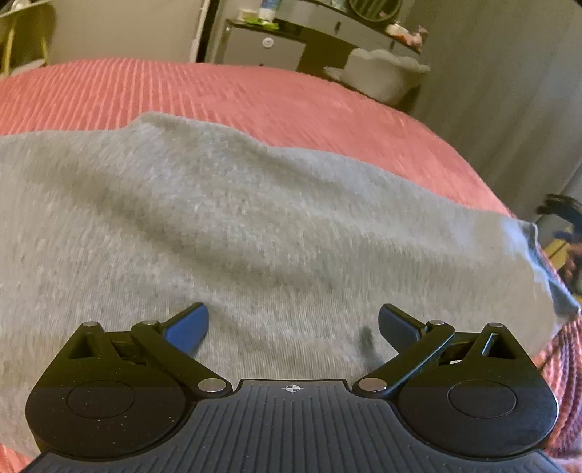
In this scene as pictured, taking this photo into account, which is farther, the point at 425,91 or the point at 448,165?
the point at 425,91

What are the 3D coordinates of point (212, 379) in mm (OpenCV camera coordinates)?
(-21, 36, 65)

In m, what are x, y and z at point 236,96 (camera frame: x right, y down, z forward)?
(-0.081, -0.214, 0.350)

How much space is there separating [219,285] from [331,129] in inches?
12.08

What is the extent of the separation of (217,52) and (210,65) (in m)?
1.11

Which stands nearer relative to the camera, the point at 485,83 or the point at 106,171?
the point at 106,171

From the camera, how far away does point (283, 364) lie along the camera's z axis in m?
0.14

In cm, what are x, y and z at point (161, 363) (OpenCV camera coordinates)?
(-3.9, 3.6, 7.0)

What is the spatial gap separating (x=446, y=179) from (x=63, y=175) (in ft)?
1.81

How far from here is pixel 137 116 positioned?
0.806ft

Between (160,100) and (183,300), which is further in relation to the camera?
(160,100)

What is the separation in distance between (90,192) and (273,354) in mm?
164

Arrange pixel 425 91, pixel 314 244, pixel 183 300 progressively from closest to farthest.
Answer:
pixel 183 300 → pixel 314 244 → pixel 425 91

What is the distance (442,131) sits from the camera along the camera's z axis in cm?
134.9

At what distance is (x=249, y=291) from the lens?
0.16 meters

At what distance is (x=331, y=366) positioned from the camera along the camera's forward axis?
0.15 metres

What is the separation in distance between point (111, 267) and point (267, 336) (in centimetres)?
10.1

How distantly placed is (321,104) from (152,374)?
0.48 metres

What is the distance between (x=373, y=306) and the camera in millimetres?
185

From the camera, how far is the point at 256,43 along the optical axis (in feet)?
3.75

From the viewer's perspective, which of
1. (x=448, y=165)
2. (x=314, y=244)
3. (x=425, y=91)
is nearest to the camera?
(x=314, y=244)

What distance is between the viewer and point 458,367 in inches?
2.44

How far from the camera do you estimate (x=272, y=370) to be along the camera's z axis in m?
0.14
